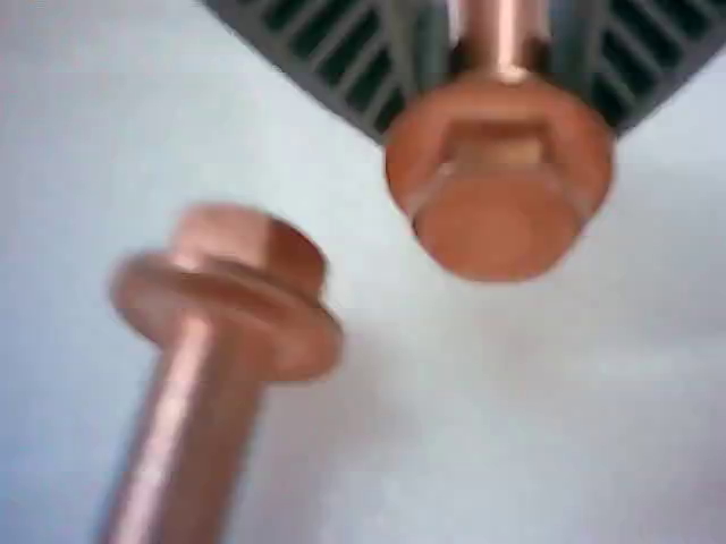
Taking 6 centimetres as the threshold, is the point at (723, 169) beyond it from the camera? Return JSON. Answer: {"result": true}
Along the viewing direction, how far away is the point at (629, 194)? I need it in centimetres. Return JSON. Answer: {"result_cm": 14.1}
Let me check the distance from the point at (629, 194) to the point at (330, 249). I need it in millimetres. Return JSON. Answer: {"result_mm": 85}
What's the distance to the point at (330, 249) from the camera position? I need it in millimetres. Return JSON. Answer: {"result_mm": 152}
